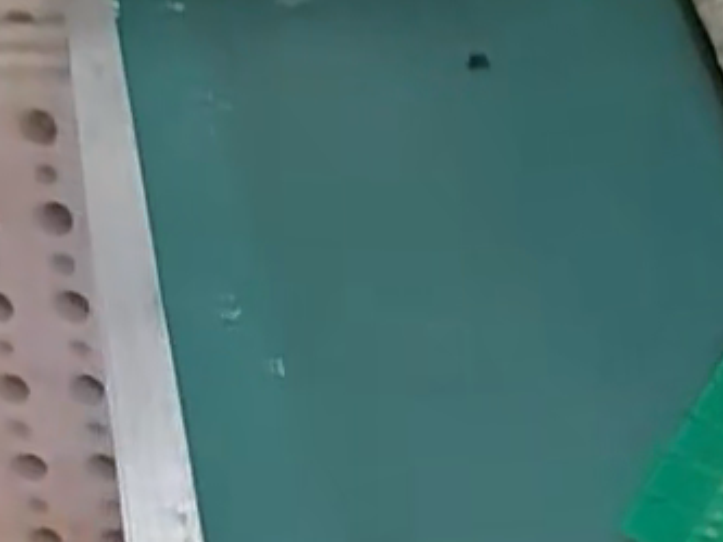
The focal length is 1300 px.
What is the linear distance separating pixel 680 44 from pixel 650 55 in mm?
12

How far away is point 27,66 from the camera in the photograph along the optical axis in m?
0.98

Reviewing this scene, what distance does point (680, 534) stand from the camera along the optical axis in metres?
0.30

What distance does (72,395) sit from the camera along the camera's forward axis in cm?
108.1

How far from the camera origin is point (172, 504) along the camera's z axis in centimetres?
34.4

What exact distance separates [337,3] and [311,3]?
12 millimetres

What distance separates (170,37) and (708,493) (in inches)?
12.76

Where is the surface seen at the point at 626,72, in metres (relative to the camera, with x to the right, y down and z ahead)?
(0.098, -0.074, 0.477)

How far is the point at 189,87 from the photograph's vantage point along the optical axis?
52.5 centimetres

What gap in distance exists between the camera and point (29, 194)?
1010mm

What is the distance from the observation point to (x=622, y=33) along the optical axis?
48.1 cm

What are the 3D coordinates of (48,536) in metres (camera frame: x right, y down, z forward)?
(-0.263, 0.225, 1.124)

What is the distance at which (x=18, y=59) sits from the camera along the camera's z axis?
1000mm

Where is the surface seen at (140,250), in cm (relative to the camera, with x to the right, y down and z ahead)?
(-6.9, -0.6, 42.0)

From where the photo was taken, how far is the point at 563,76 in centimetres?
49.3

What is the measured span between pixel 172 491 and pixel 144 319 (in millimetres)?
75

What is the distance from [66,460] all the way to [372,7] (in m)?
0.68
